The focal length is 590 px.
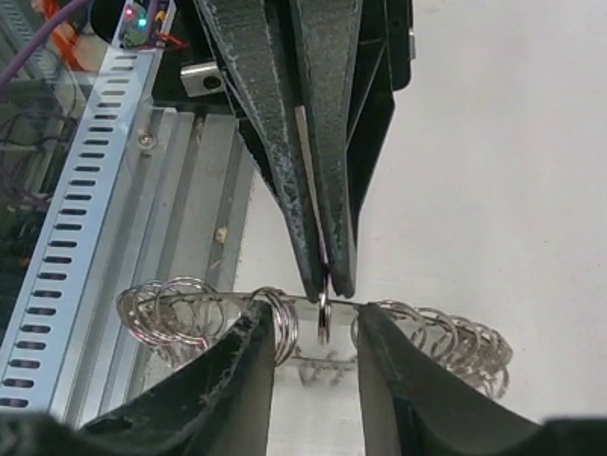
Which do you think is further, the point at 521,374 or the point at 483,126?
the point at 483,126

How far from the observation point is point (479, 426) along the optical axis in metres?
0.073

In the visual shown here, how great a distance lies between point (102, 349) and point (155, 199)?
102mm

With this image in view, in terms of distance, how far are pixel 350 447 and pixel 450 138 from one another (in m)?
0.210

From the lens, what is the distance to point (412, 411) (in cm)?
8.0

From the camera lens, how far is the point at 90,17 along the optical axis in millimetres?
470

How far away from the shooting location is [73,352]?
337 mm

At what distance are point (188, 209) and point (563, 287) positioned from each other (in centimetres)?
23.5

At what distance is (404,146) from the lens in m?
0.392

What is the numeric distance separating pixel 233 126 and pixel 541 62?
226 millimetres

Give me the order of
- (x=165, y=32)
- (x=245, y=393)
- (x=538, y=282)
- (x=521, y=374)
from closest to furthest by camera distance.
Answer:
(x=245, y=393) → (x=521, y=374) → (x=538, y=282) → (x=165, y=32)

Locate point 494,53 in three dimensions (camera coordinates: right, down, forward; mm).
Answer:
(139, -127, 428)

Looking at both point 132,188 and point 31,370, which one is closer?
point 31,370

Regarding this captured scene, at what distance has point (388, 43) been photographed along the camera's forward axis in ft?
0.607

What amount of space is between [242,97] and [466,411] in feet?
0.320

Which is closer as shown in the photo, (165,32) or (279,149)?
(279,149)

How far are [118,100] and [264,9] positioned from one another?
1.017 ft

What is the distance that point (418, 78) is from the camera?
1.378ft

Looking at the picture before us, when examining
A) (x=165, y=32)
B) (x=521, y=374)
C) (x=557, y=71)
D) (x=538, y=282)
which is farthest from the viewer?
(x=165, y=32)

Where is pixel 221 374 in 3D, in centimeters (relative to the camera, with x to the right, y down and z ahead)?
(-1.3, 2.4, 9.6)

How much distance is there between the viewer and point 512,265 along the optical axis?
0.347 metres

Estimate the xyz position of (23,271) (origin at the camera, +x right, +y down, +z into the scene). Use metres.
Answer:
(-0.174, 0.027, 0.369)

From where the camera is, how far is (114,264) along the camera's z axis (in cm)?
36.3
